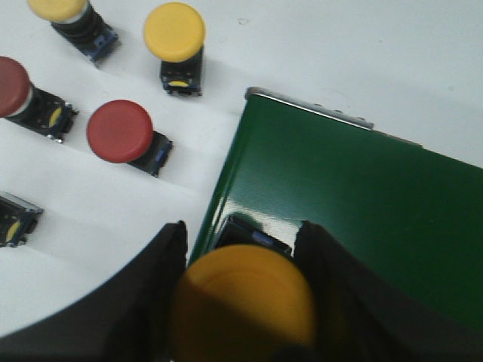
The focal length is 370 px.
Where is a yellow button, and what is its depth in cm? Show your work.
Pixel: (241, 298)
Opposite edges: (172, 303), (313, 303)
Apparent size = 313 - 172 = 141 px
True size: about 3.8 cm
Depth = focal length * true size / apparent size = 370 * 3.8 / 141 = 10.0 cm
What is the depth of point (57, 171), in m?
0.288
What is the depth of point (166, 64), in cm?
26.3
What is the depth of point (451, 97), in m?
0.308
